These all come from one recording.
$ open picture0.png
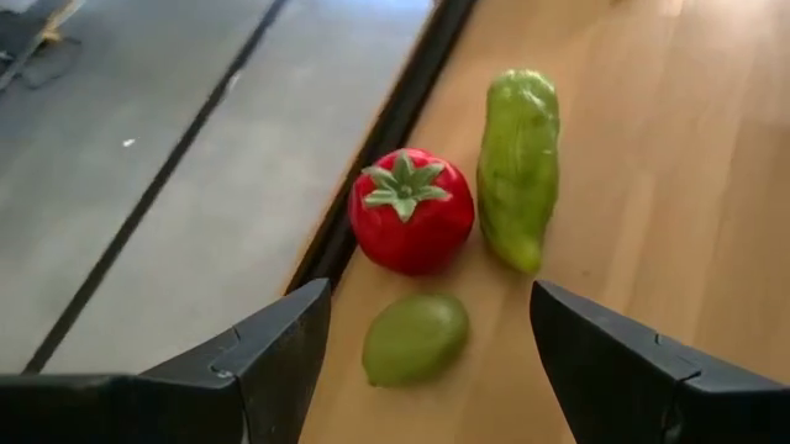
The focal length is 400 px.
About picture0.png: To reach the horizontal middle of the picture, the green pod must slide left.
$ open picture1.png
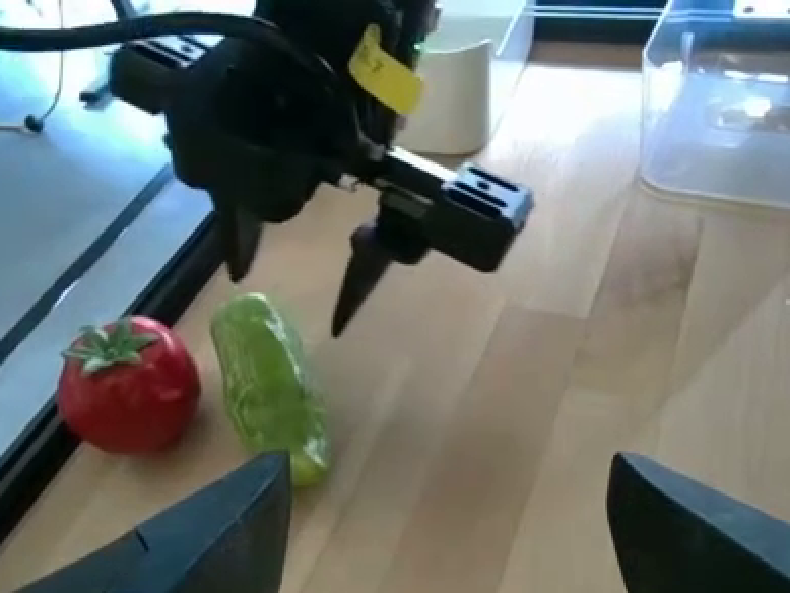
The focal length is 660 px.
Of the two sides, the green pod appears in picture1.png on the left.
